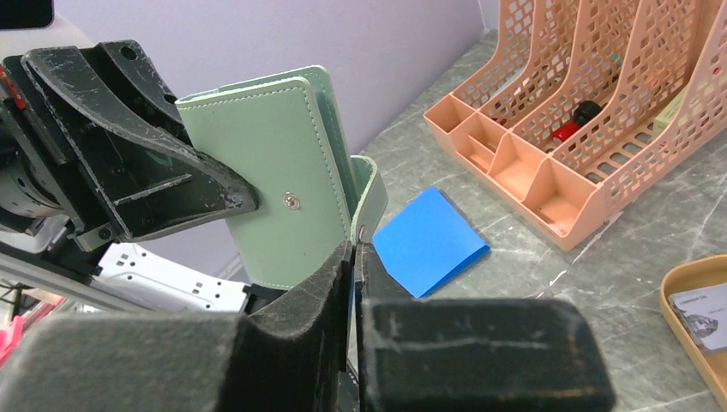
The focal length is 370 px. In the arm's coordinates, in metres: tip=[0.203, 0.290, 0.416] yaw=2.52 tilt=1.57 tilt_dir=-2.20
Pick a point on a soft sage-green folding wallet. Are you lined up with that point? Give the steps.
Soft sage-green folding wallet: pixel (261, 122)
Spot straight below the gripper: below the picture
Error right in the picture ≈ -0.023 m
Error up in the picture ≈ 0.045 m
Picture right, in the arm's axes = (cos(yaw), sin(yaw)) = (cos(2.52), sin(2.52)) = (-0.813, 0.582)
Picture up, in the arm's axes = (-sin(yaw), cos(yaw)) = (-0.582, -0.813)
Move = error right × picture right + error up × picture up = -0.023 × (-0.813, 0.582) + 0.045 × (-0.582, -0.813) = (-0.007, -0.050) m
Goal = tip + move = (0.203, 0.290) + (-0.007, -0.050) = (0.196, 0.240) m
Length of the move = √((-0.007)² + (-0.050)²) = 0.050 m
Lined up (within 0.02 m)? 0.050 ≥ 0.02, so no
